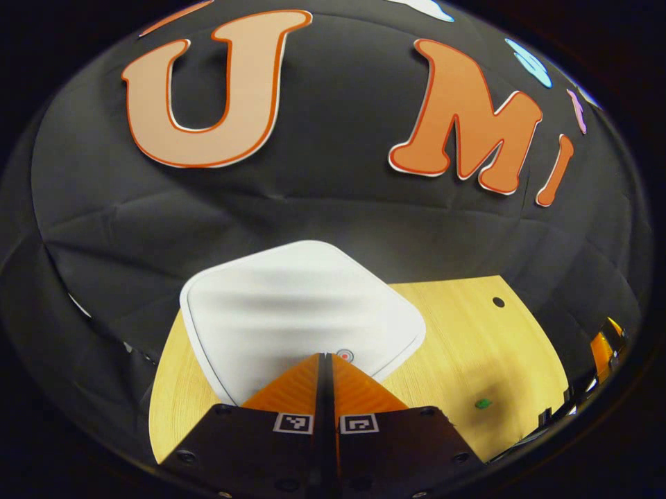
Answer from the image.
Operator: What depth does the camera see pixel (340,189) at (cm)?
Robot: About 35.8 cm
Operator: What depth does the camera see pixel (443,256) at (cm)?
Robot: About 56.4 cm
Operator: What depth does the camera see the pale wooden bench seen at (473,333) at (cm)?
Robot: About 51.7 cm
